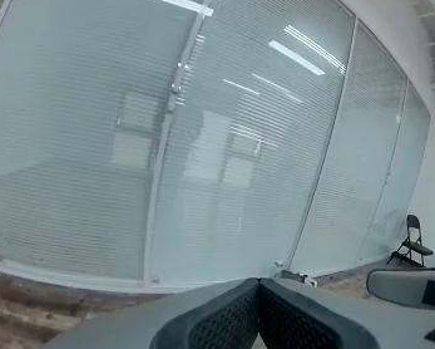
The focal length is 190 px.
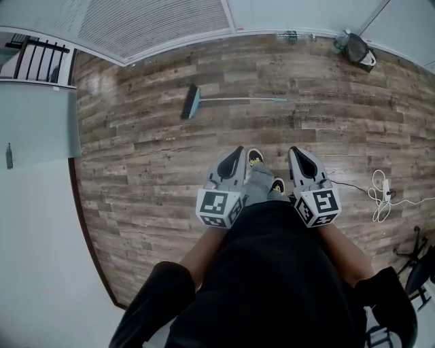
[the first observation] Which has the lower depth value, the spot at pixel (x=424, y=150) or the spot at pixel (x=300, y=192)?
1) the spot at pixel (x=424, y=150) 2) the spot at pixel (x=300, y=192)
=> 2)
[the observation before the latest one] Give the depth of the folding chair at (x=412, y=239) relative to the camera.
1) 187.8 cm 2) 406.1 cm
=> 1)
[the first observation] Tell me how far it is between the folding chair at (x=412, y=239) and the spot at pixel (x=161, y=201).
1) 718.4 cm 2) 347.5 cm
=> 2)
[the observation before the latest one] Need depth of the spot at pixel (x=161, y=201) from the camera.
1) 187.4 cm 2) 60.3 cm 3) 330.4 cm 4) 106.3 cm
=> 4)
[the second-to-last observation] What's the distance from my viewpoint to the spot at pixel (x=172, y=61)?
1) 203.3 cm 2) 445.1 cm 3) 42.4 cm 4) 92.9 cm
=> 4)
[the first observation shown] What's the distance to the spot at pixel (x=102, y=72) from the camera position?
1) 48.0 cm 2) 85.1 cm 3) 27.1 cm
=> 2)
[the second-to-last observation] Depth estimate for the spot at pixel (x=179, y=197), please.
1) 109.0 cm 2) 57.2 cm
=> 1)
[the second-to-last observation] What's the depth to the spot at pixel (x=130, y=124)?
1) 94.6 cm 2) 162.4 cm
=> 1)
